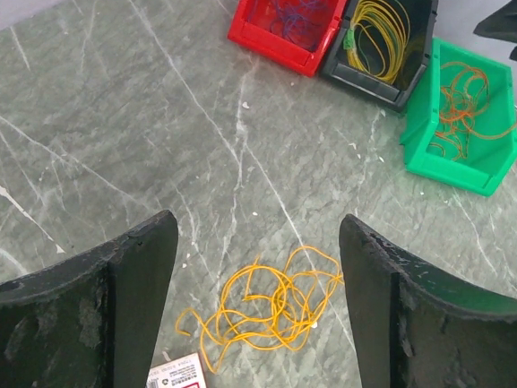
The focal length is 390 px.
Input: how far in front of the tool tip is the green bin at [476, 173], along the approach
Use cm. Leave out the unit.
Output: 22.4
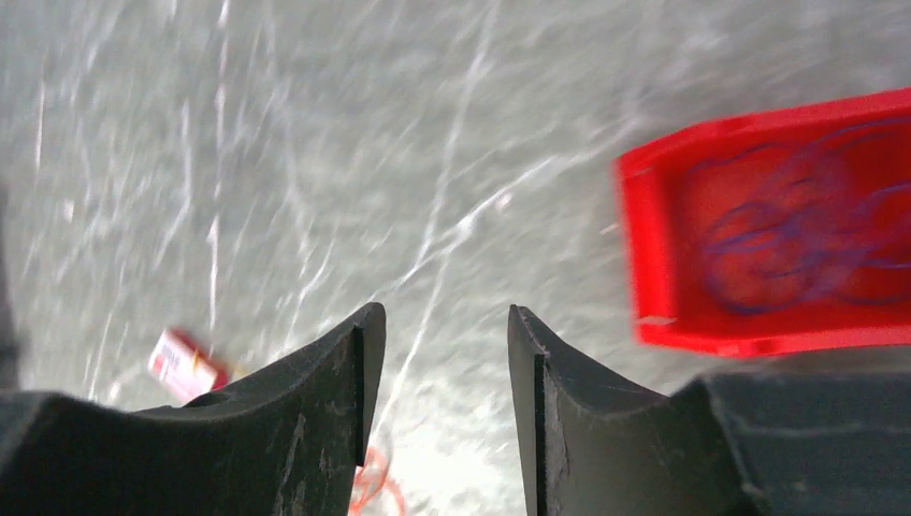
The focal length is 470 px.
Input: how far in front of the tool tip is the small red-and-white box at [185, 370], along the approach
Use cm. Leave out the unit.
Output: 10.0
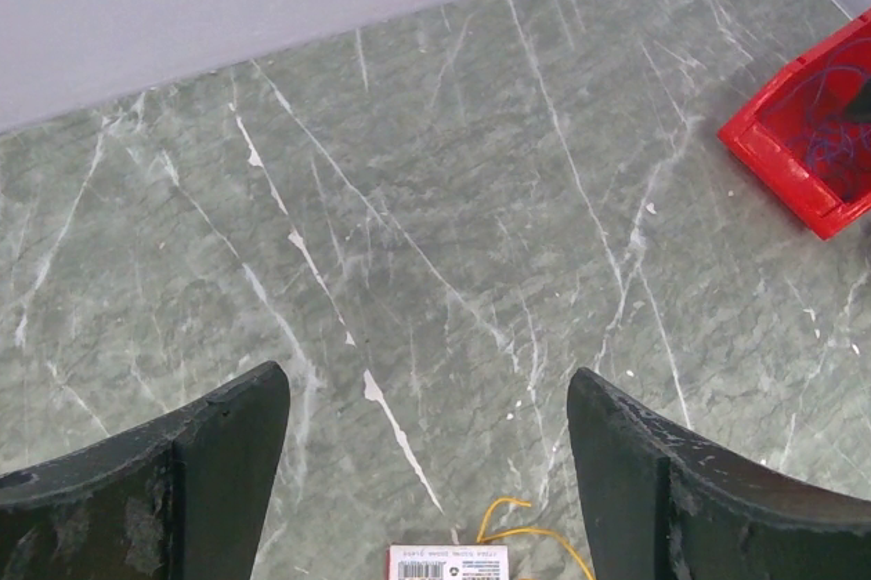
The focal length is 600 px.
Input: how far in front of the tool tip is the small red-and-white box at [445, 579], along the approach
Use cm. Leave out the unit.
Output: 1.2
